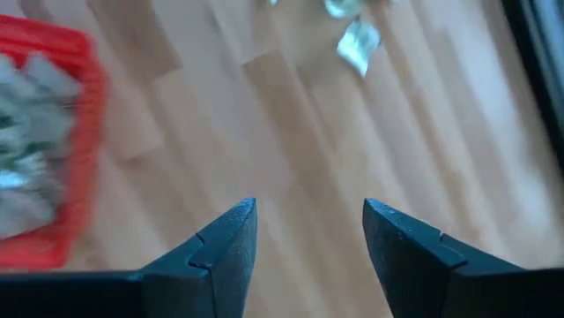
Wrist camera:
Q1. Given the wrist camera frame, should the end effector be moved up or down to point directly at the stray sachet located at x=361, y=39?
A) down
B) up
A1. B)

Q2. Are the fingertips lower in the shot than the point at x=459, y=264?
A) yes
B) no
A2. B)

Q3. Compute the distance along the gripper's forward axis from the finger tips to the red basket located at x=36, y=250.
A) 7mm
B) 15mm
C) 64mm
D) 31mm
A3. C)

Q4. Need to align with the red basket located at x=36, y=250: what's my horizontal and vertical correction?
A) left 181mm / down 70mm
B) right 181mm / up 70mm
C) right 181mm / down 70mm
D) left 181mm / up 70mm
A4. A)

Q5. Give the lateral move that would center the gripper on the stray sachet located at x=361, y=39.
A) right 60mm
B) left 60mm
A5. A)

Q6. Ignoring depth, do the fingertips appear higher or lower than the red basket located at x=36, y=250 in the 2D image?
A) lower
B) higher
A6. B)

